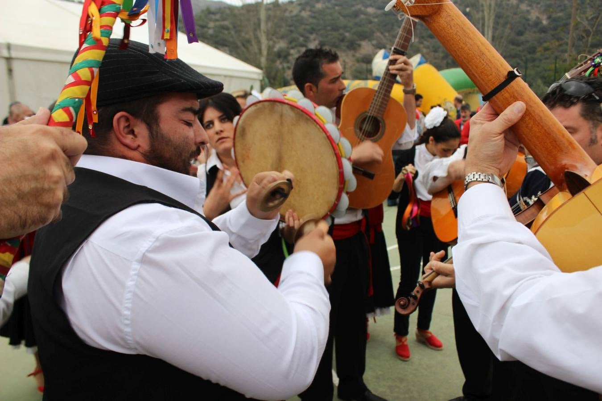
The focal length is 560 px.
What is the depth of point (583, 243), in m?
1.171
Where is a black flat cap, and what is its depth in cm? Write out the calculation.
Position in the image: (147, 75)
Opposite edges: (100, 71), (223, 84)
Span in the image = sqrt((223 - 100)^2 + (84 - 71)^2) = 124 px
Physical span: about 28.6 cm
Distance = focal length * physical span / span in the image = 560 * 28.6 / 124 = 129.2 cm
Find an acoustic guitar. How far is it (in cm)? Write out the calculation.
Position in the image: (375, 127)
Opposite edges: (364, 206), (406, 19)
Span in the image = sqrt((406 - 364)^2 + (206 - 19)^2) = 192 px
Physical span: about 77.9 cm
Distance = focal length * physical span / span in the image = 560 * 77.9 / 192 = 227.2 cm
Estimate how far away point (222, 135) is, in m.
2.302
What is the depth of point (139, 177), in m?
1.273
